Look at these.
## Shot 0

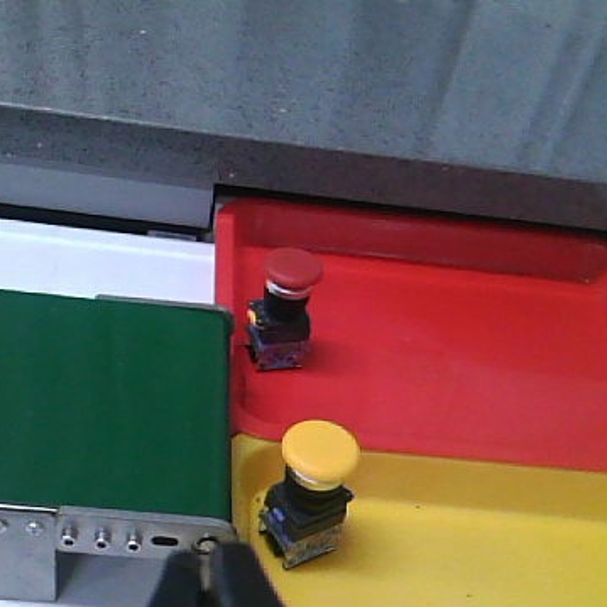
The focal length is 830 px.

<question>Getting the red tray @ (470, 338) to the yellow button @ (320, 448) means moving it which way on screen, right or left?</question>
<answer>Left</answer>
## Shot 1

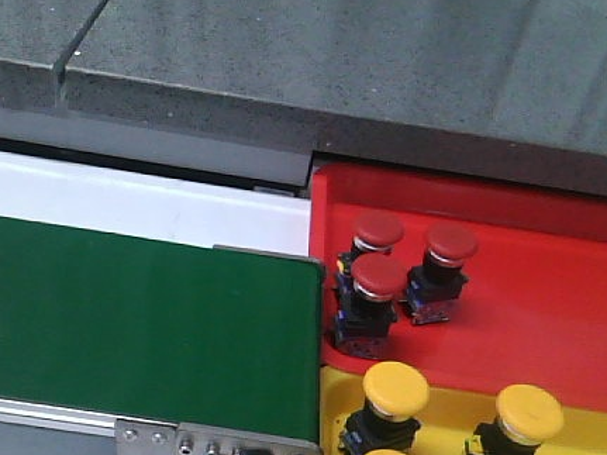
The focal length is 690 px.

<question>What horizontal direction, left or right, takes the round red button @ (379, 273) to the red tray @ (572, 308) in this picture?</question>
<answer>Right</answer>
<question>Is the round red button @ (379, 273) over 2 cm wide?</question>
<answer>Yes</answer>
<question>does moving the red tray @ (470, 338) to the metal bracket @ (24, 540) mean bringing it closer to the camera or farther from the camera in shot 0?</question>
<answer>Closer</answer>
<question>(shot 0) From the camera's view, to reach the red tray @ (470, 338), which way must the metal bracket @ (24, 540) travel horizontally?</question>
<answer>Right</answer>
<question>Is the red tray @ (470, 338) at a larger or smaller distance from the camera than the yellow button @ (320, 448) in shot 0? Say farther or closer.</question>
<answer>Farther</answer>
